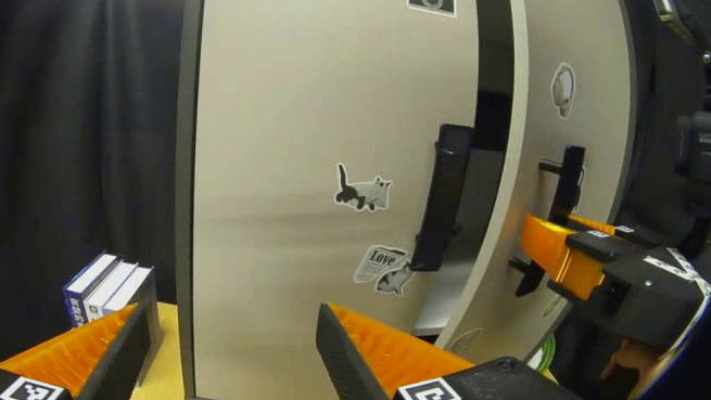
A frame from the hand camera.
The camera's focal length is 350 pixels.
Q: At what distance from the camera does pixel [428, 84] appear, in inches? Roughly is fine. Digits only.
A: 11
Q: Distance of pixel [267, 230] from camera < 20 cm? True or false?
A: false
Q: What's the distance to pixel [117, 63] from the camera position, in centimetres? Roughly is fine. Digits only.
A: 70
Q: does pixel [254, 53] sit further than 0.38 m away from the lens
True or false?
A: false
